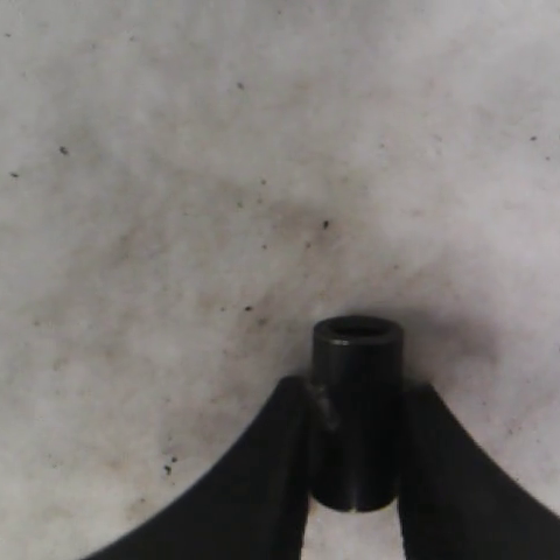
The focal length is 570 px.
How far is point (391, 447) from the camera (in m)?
0.106
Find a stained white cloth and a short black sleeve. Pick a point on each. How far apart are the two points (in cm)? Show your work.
Stained white cloth: pixel (203, 174), depth ~ 11.4 cm
Short black sleeve: pixel (357, 439), depth ~ 10.3 cm
Difference across the image ~ 5.7 cm
Depth difference = 11.4 - 10.3 = 1.1 cm
Straight-line distance = sqrt(difference across the image**2 + depth difference**2) = sqrt(5.7**2 + 1.1**2) = 5.8 cm
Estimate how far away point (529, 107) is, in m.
0.116
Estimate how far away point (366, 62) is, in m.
0.112
